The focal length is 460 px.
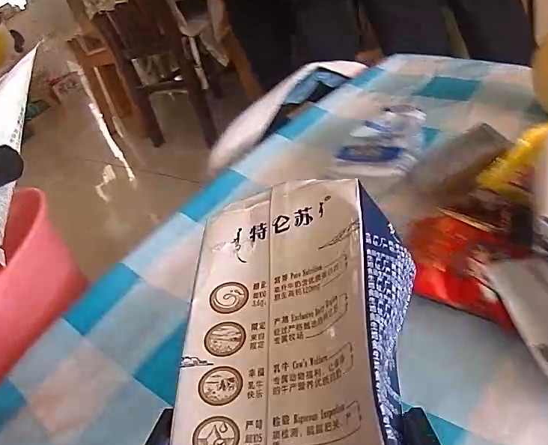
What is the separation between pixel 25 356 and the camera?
0.276 metres

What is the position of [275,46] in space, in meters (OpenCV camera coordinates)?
(-0.002, -0.502, 1.240)

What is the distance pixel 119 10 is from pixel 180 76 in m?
0.338

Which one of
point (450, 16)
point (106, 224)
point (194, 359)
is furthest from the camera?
point (106, 224)

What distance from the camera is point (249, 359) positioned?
115 millimetres

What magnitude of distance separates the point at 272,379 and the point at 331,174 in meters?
0.241

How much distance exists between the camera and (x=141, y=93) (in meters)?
1.644

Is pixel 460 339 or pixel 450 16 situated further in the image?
pixel 450 16

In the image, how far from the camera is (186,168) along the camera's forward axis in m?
1.525

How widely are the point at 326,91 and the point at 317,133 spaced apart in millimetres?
100

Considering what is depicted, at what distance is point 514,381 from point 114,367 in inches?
8.27

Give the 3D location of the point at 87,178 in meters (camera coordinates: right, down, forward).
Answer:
(-0.765, -0.202, 1.799)

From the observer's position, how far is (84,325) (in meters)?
0.281

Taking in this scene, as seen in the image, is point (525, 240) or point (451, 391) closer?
point (451, 391)

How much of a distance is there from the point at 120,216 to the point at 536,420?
1415 mm

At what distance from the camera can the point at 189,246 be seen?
31.5 cm

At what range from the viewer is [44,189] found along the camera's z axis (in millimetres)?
1944

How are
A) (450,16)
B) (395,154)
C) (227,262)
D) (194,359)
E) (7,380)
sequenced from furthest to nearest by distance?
(450,16) > (395,154) > (7,380) > (227,262) > (194,359)

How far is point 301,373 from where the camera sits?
106 millimetres

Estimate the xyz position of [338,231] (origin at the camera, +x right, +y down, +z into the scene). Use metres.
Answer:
(0.019, 0.003, 0.136)

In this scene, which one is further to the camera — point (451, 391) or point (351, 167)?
point (351, 167)

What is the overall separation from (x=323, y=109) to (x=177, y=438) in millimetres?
373

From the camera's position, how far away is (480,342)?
0.619ft
